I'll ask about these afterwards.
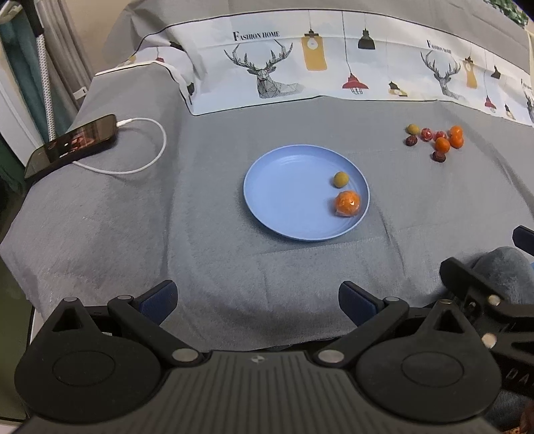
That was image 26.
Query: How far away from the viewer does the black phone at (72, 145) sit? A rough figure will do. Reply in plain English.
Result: The depth of the black phone at (72, 145) is 0.26 metres.
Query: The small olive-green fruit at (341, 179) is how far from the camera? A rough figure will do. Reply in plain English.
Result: Seen from the camera, the small olive-green fruit at (341, 179) lies at a depth of 0.39 metres.
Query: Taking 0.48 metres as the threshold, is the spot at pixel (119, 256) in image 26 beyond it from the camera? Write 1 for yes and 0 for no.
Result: 0
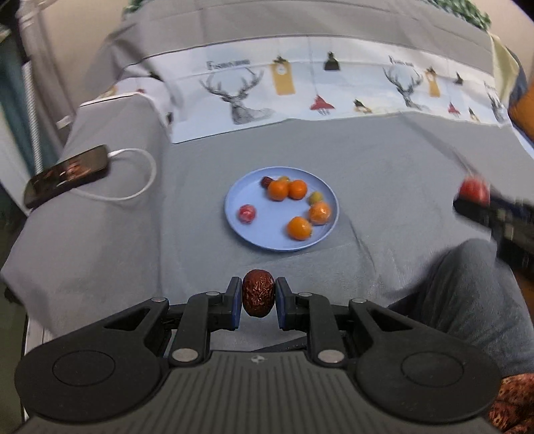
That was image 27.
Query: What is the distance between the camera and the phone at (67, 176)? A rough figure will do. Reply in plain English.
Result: From the lens, the phone at (67, 176) is about 0.29 metres away.
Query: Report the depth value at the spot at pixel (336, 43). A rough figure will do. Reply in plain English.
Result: In this image, the depth of the spot at pixel (336, 43) is roughly 0.61 metres.
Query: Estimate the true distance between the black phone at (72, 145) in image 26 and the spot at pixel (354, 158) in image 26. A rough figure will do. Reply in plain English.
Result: Taking depth into account, the black phone at (72, 145) in image 26 and the spot at pixel (354, 158) in image 26 are 0.48 metres apart.
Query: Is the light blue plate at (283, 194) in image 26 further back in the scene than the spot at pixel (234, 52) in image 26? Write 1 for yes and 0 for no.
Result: 0
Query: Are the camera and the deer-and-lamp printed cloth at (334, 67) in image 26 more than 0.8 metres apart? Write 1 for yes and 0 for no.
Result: 0
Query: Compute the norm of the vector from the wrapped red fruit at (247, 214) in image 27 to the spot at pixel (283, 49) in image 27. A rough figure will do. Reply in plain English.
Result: The actual distance between the wrapped red fruit at (247, 214) in image 27 and the spot at pixel (283, 49) in image 27 is close to 0.56 metres.
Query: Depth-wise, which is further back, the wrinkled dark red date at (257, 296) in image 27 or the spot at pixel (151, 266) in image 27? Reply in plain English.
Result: Of the wrinkled dark red date at (257, 296) in image 27 and the spot at pixel (151, 266) in image 27, the one with the larger depth is the spot at pixel (151, 266) in image 27.
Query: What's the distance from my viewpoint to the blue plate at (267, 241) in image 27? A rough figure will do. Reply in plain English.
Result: The estimated depth of the blue plate at (267, 241) in image 27 from the camera is 0.41 metres.
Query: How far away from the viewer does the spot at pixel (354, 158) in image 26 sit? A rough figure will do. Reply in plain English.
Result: Looking through the camera, the spot at pixel (354, 158) in image 26 is about 0.44 metres away.
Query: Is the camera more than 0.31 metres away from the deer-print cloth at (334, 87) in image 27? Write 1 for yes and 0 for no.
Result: 1
